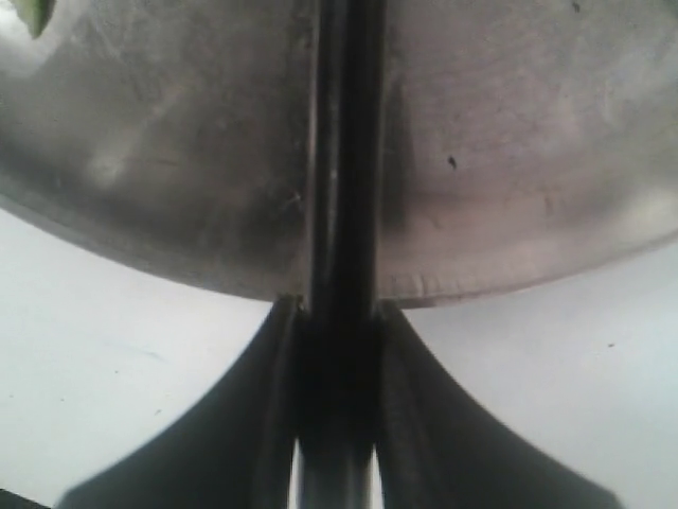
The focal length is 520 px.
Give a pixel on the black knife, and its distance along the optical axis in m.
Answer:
(341, 159), 0.107 m

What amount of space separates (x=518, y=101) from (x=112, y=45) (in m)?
0.094

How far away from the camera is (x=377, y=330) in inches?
4.31

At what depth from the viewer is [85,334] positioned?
0.162 meters

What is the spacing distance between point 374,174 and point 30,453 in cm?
16.4

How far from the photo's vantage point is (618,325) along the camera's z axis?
156 millimetres

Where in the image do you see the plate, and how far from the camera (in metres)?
(509, 159), 0.130 metres

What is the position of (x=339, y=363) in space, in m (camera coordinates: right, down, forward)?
(0.000, 0.027, 0.107)

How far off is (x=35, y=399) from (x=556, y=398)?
0.557 ft

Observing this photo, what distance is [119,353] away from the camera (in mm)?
165

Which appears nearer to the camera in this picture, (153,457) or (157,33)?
(153,457)

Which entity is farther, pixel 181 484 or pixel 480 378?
pixel 480 378

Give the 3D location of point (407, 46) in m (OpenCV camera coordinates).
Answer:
(0.016, -0.042, 0.120)

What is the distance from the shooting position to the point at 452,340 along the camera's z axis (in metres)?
0.159

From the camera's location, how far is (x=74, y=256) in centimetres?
15.0

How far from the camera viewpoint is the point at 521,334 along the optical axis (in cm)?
15.8

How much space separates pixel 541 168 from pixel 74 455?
0.589 ft

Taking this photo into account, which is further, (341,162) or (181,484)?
(341,162)

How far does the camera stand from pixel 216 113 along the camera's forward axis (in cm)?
12.5
